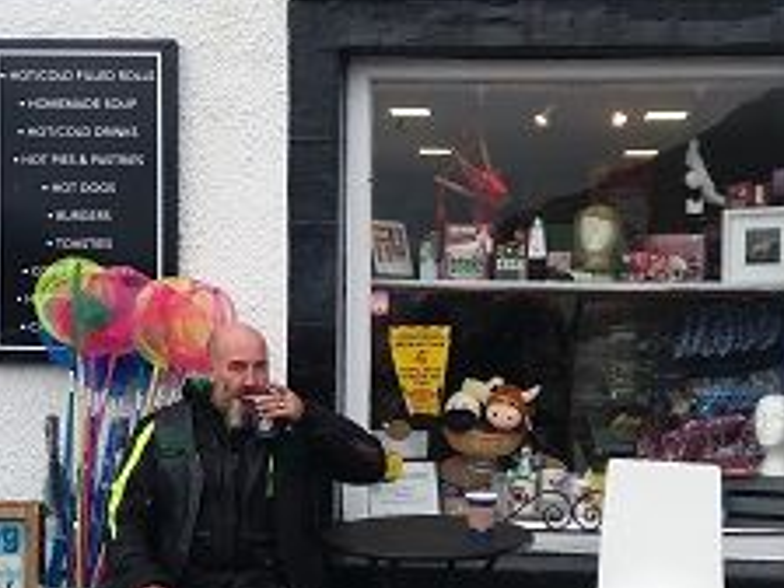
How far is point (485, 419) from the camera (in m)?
5.32
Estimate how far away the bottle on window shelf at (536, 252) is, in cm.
533.2
